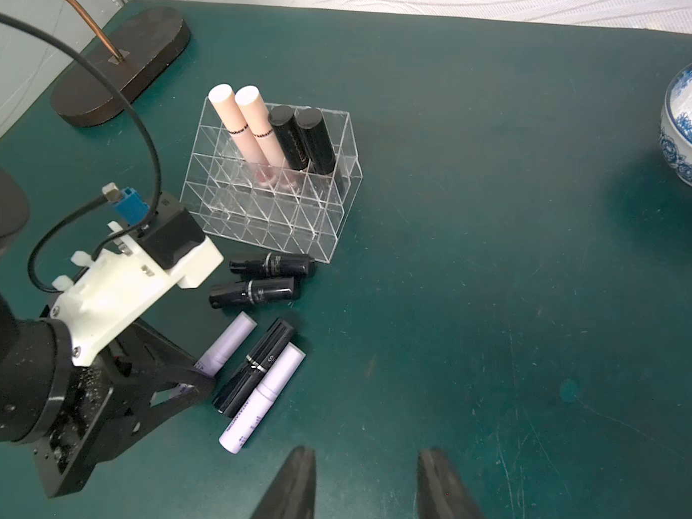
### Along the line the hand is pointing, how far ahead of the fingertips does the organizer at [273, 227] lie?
257 millimeters or so.

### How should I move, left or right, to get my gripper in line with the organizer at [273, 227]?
Hmm, left.

